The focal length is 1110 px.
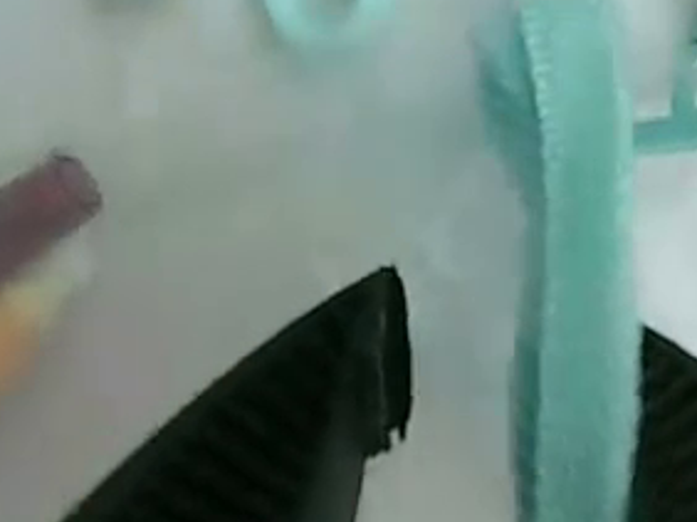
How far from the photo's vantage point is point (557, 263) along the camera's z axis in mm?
110

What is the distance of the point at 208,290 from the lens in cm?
15.0

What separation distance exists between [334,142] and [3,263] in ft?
0.142

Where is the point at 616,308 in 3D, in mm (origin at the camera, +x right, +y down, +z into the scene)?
(26, 5, 107)

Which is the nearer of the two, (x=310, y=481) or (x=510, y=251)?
(x=310, y=481)

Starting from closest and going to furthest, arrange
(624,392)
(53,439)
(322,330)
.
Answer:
1. (624,392)
2. (322,330)
3. (53,439)

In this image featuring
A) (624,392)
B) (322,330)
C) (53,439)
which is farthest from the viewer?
(53,439)

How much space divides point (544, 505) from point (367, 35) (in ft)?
0.212

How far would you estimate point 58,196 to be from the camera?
14.3 cm

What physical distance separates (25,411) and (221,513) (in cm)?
6.5

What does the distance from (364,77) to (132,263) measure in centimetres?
4.0

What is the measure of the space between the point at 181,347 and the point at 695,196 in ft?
0.228

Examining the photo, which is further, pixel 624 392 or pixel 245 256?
pixel 245 256

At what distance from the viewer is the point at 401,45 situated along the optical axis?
0.454ft

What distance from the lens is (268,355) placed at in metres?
0.124

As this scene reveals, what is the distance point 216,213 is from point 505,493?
0.052 metres

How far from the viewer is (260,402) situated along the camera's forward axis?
0.382 feet

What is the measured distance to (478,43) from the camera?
0.446 feet

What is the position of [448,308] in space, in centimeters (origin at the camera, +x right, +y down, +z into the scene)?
(1.3, 0.6, 14.2)

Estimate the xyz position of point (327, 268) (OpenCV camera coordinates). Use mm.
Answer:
(-3, 1, 145)

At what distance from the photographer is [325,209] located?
0.473 feet

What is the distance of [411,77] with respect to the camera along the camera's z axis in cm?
13.9

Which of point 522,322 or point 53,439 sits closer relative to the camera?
point 522,322
